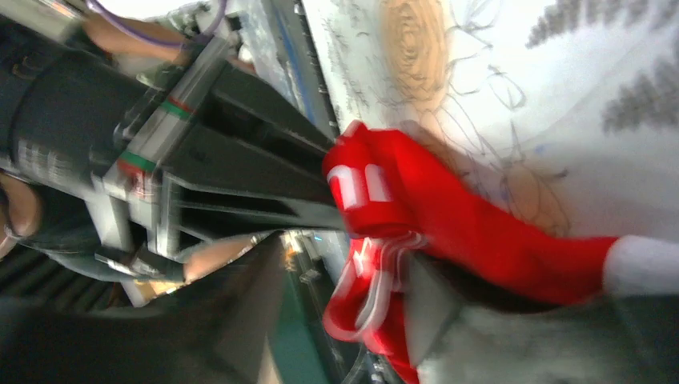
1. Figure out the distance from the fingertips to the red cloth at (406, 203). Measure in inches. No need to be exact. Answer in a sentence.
The gap is 2 inches.
